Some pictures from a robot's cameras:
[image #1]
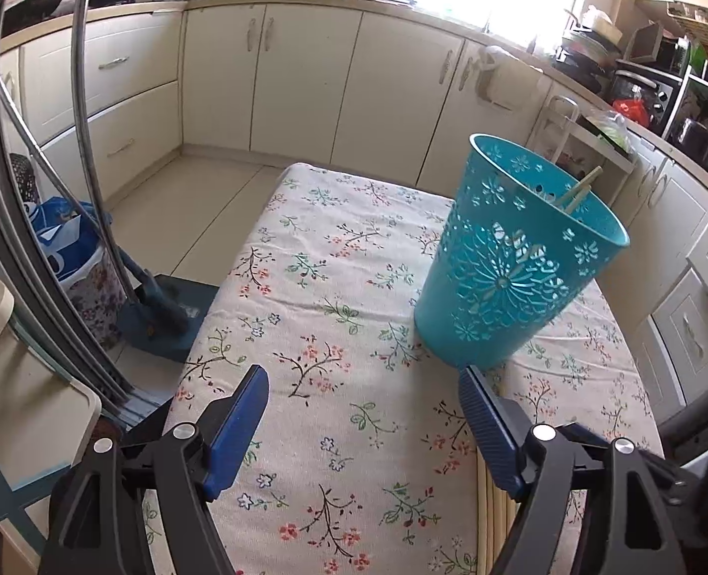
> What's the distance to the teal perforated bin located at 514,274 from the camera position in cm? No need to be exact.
Close to 16cm.
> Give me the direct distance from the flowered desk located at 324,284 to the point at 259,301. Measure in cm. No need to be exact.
It comes to 6cm.
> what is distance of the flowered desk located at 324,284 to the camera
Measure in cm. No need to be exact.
27cm.
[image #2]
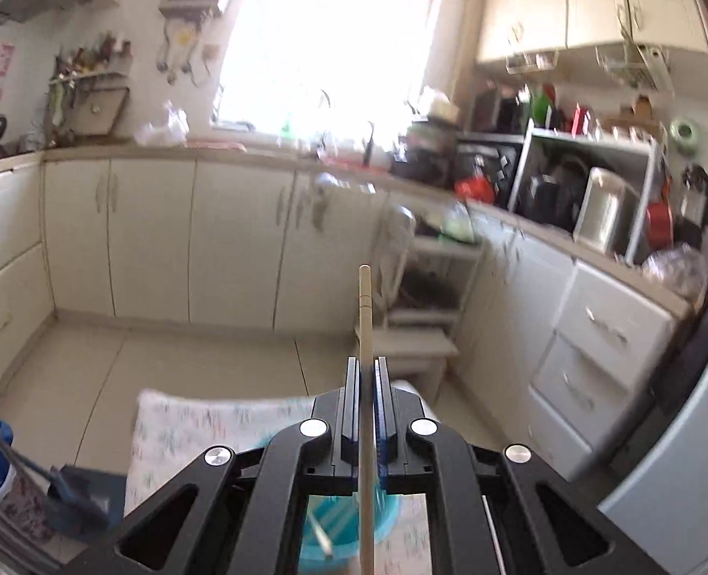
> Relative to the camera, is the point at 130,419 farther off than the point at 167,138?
No
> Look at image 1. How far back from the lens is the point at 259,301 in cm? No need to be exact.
Maybe 24cm.
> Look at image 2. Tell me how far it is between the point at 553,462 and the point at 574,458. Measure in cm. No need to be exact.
Looks like 8cm.
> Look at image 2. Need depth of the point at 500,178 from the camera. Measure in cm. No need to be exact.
About 124cm.
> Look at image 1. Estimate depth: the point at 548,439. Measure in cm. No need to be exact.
That's 6cm.
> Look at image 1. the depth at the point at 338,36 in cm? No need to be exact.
The camera is 83cm from the point at 338,36.
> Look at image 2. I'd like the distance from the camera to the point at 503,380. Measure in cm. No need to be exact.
Its depth is about 99cm.
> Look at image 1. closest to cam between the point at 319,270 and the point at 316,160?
It looks like the point at 319,270 is nearer.
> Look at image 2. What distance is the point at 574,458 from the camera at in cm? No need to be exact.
64cm or so.
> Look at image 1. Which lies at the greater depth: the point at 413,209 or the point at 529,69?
The point at 529,69 is the more distant one.
